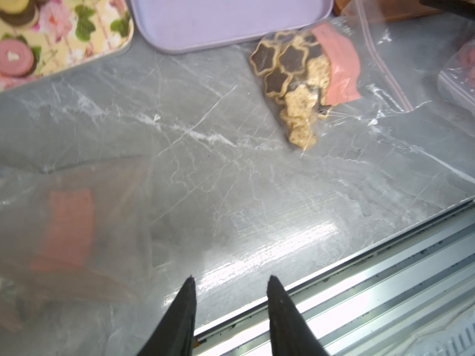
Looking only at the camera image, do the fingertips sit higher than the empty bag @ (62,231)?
no
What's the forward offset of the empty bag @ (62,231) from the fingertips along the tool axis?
around 0.076 metres
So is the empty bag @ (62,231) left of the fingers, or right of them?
left
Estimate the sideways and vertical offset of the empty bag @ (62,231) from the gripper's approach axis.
left by 0.153 metres; down by 0.035 metres
